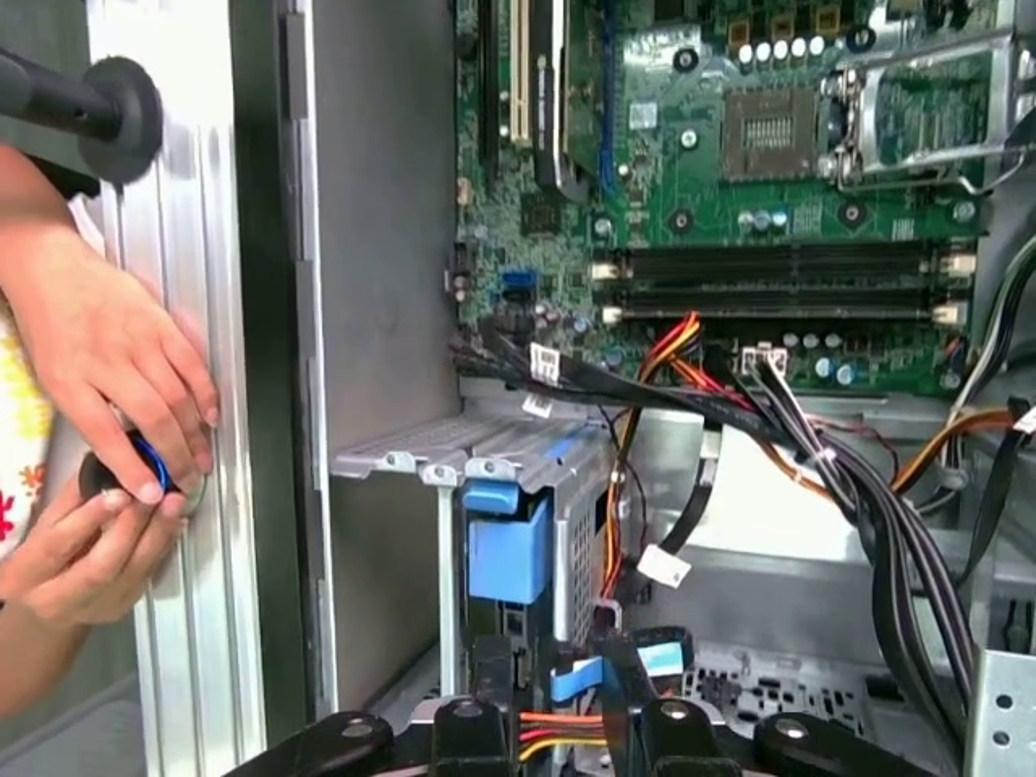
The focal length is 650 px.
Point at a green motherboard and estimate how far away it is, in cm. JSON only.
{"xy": [670, 157], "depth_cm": 30.7}
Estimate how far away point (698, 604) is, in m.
0.346
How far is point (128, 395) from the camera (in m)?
0.399
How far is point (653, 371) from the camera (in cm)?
26.3
